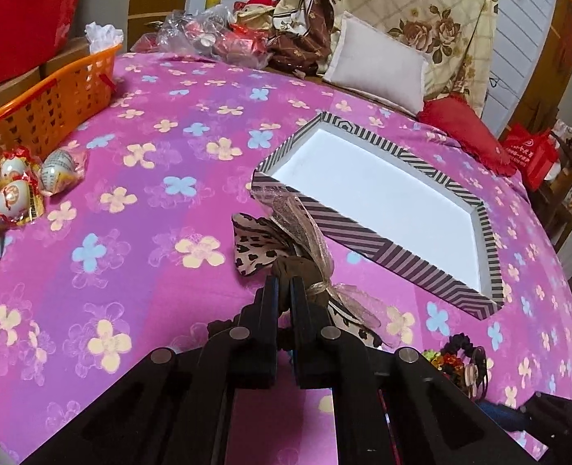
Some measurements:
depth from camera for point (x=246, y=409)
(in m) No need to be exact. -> About 0.14 m
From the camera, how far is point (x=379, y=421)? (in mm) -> About 43 mm
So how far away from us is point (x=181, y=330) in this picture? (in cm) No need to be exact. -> About 17 cm
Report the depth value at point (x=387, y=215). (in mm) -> About 304 mm
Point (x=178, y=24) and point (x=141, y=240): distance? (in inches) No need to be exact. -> About 29 in
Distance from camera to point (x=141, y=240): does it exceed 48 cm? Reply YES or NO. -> NO
